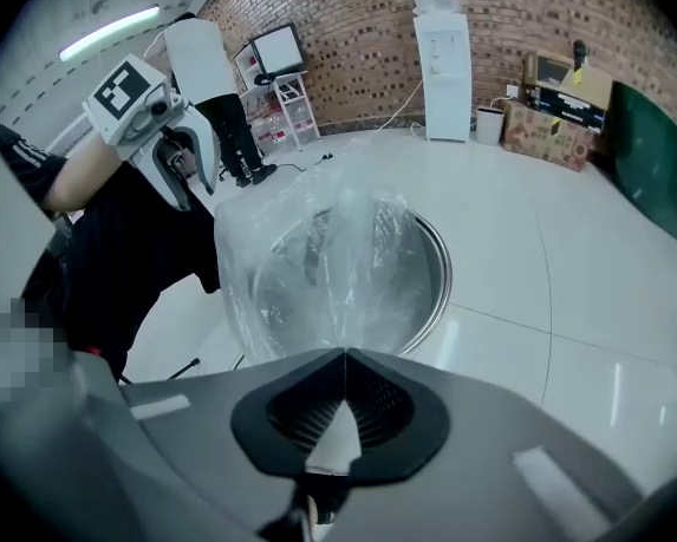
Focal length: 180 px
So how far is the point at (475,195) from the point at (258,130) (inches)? 97.1 inches
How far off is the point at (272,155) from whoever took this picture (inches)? 72.5 inches
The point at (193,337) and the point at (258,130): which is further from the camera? the point at (258,130)
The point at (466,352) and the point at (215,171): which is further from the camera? the point at (466,352)
